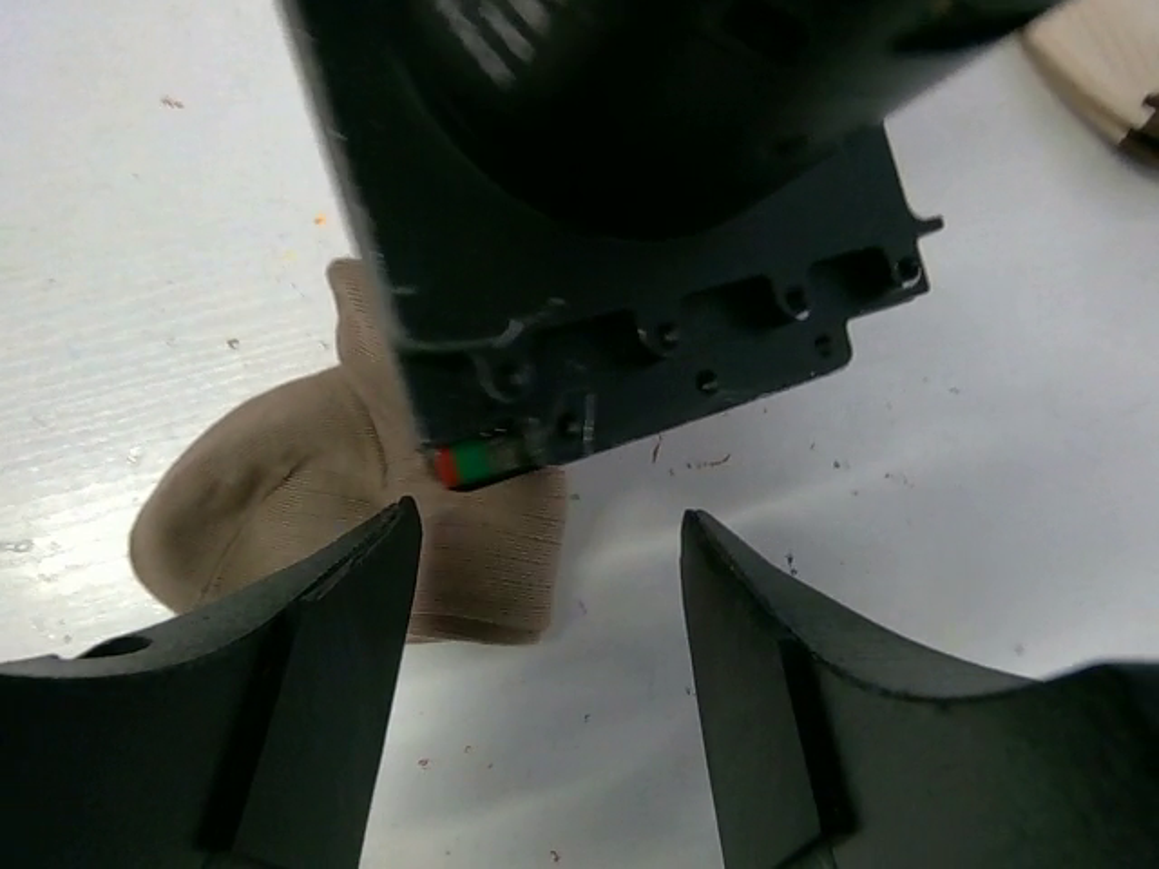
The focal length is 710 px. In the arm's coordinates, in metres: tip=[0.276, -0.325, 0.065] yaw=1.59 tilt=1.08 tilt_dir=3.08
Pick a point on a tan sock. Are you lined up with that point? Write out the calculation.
Tan sock: pixel (316, 453)
Going straight down, the gripper lands at: (531, 534)
Offset right in the picture ≈ -0.058 m
Offset up in the picture ≈ 0.020 m
Picture right, in the arm's axes = (cos(yaw), sin(yaw)) = (cos(1.59), sin(1.59)) = (-0.019, 1.000)
Picture up, in the arm's axes = (-sin(yaw), cos(yaw)) = (-1.000, -0.019)
Move = offset right × picture right + offset up × picture up = -0.058 × (-0.019, 1.000) + 0.020 × (-1.000, -0.019) = (-0.019, -0.058) m
New position = tip + move = (0.276, -0.325) + (-0.019, -0.058) = (0.257, -0.383) m
Length of the move = √((-0.019)² + (-0.058)²) = 0.061 m
Lined up (within 0.02 m)? 0.061 ≥ 0.02, so no
